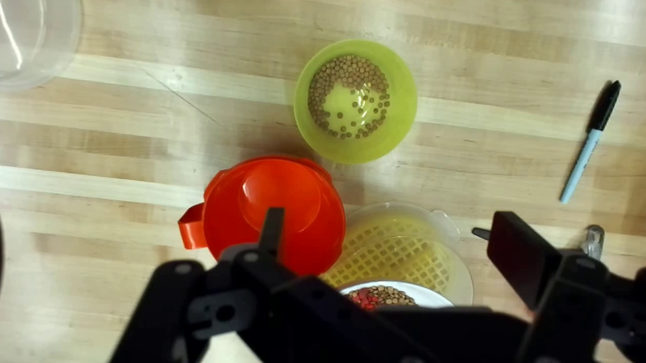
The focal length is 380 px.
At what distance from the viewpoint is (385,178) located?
1.445ft

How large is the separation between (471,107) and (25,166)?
49.7 cm

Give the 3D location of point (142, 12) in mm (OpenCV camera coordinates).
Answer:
(-179, -168, 379)

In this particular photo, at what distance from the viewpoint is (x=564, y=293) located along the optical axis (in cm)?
9.5

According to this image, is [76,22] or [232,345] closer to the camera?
[76,22]

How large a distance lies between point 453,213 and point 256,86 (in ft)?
0.887

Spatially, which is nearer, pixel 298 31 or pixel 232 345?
pixel 298 31

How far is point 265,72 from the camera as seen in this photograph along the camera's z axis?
40.0 centimetres

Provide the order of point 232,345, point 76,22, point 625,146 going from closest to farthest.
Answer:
point 76,22
point 625,146
point 232,345

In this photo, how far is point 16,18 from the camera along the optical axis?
1.223 ft

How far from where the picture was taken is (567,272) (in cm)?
11.0

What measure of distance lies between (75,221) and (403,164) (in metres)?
0.388

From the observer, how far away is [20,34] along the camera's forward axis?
0.378 m

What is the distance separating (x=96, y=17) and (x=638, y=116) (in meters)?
0.588

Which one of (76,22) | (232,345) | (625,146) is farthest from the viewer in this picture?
(232,345)

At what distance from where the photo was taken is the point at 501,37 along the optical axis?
39.8 cm

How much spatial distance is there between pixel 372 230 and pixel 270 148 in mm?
151

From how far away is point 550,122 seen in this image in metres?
0.428

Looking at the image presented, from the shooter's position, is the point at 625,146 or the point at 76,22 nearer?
the point at 76,22

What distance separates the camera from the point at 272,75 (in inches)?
15.78

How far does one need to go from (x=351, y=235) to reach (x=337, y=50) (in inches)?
8.12

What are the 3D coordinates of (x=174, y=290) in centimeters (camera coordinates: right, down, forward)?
(-3.8, 2.8, 9.7)

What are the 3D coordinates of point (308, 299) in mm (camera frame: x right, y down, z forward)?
(-3, 28, 89)
